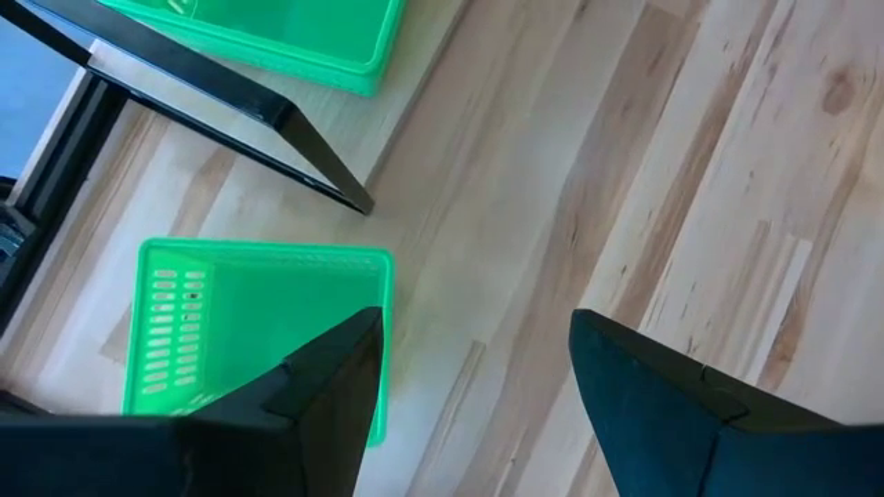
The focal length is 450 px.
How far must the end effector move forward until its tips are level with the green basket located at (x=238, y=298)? 187 mm.
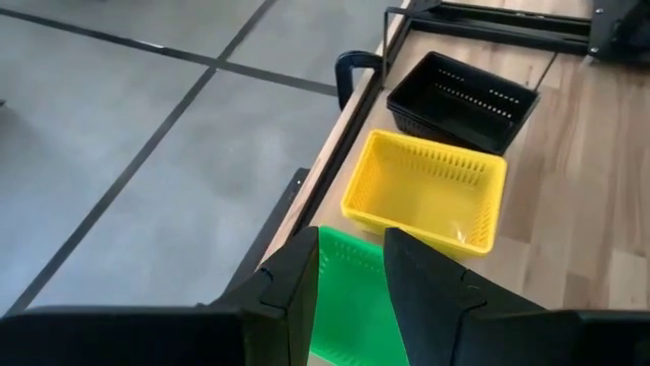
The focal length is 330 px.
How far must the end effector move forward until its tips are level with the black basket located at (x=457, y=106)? 393 mm.
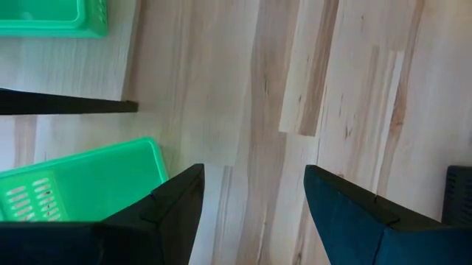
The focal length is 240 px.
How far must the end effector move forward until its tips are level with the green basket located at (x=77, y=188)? 133 mm.
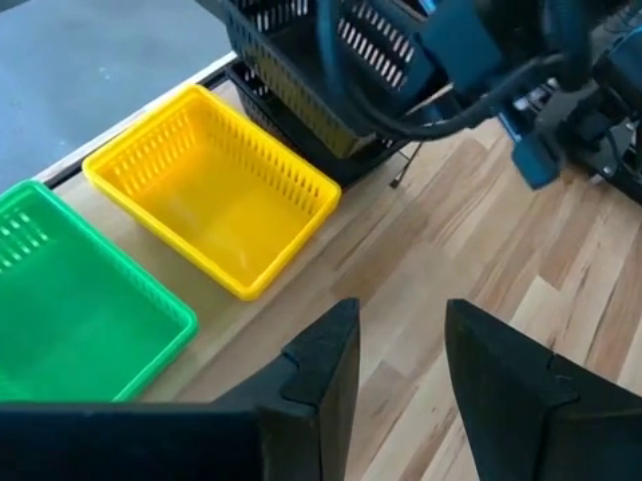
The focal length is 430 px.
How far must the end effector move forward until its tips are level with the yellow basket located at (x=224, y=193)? 279 mm.
